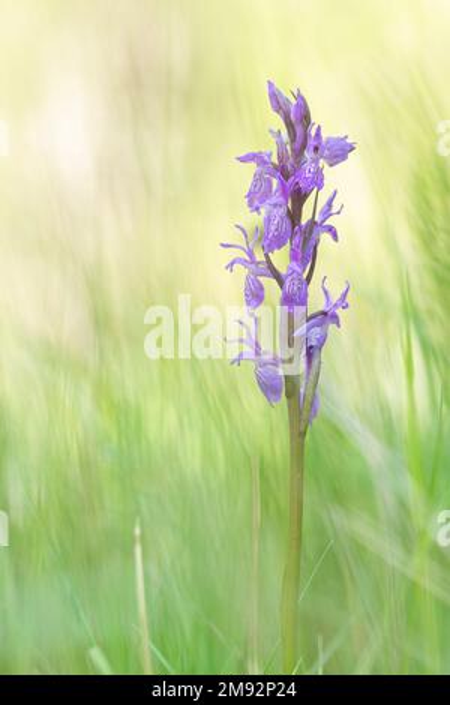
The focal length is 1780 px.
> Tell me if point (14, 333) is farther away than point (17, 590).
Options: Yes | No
Yes
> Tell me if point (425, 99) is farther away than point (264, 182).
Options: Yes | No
Yes
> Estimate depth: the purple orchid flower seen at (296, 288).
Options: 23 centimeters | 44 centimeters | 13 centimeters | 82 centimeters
44 centimeters
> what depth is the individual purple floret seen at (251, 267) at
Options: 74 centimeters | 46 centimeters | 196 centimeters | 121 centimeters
46 centimeters
